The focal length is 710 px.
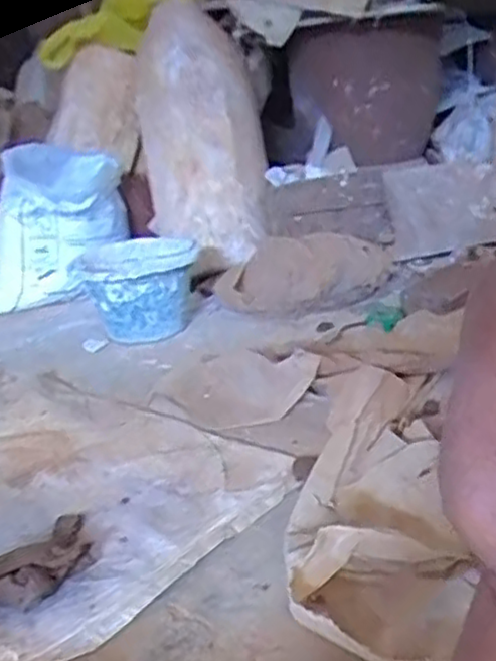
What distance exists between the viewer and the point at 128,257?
1374mm

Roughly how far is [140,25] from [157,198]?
0.48 meters

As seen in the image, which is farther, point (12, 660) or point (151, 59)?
point (151, 59)

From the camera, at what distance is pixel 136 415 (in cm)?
108.2

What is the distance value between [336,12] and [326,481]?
1.28m

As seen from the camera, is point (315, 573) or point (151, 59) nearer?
point (315, 573)

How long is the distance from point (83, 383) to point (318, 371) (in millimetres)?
453

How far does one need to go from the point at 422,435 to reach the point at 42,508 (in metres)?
0.48

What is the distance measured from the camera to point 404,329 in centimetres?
127.6

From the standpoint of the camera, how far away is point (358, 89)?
5.912 ft

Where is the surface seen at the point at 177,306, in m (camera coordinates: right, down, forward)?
(-0.136, -0.045, 1.381)

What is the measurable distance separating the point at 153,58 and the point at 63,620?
4.264ft

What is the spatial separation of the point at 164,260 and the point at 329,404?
0.49m

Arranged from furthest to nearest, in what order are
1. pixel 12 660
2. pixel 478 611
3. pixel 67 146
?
pixel 67 146 → pixel 12 660 → pixel 478 611

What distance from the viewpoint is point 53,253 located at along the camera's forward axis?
5.369 ft

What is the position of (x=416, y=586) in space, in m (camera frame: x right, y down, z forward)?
(0.168, 0.255, 0.685)

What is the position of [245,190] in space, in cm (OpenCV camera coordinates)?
(-0.4, -31.7, 165.3)

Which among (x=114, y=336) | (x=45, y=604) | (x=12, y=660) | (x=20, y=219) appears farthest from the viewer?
(x=20, y=219)

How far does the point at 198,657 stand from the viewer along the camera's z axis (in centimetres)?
63.0

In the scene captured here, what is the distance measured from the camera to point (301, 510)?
2.605ft

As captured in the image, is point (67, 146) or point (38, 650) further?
point (67, 146)

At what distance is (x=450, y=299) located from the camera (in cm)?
133.4

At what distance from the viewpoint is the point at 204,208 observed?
1.65 metres
